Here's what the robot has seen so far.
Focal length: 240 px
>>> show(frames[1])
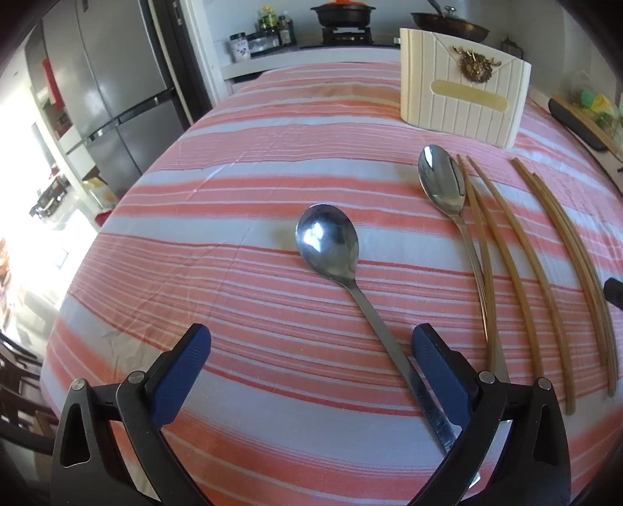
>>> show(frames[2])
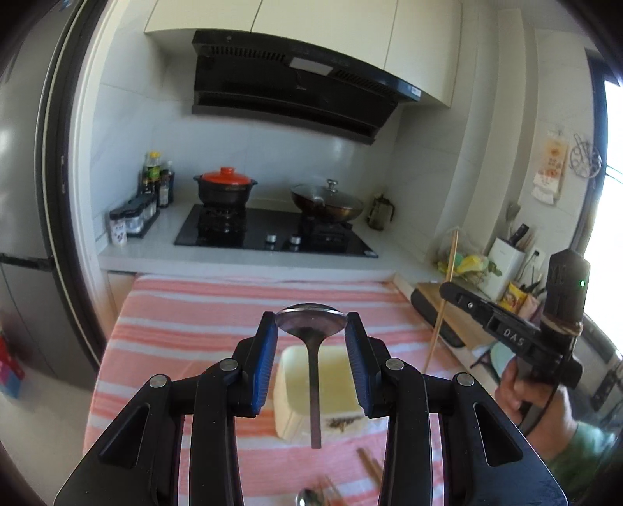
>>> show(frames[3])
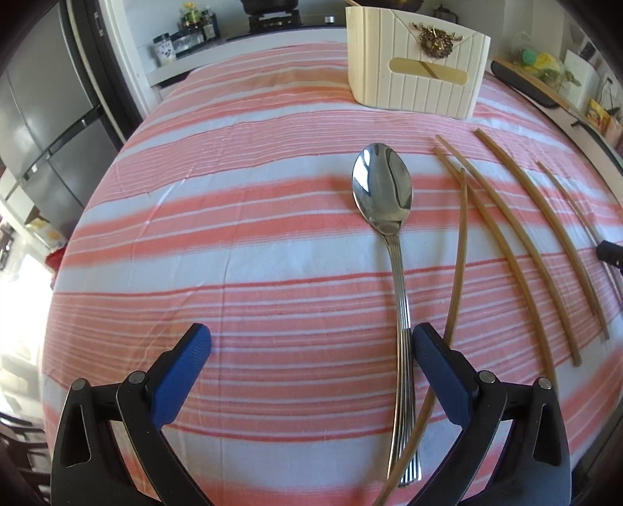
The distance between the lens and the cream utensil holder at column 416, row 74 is 0.181 m.
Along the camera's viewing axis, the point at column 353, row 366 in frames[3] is 0.102 m out.
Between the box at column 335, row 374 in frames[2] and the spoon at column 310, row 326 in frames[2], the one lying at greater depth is the box.
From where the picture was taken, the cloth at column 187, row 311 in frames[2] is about 0.522 m away.
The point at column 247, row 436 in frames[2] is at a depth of 0.305 m.
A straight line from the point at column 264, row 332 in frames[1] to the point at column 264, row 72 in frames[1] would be 0.745 m long.
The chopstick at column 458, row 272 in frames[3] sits 0.122 m from the camera.
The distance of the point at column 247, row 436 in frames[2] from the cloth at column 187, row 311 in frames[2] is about 0.334 m.
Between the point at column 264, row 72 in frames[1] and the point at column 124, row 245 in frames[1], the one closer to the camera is the point at column 124, row 245 in frames[1].
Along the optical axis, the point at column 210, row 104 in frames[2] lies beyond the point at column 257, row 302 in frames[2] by 0.180 m.
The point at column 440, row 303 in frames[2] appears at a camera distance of 0.680 m.
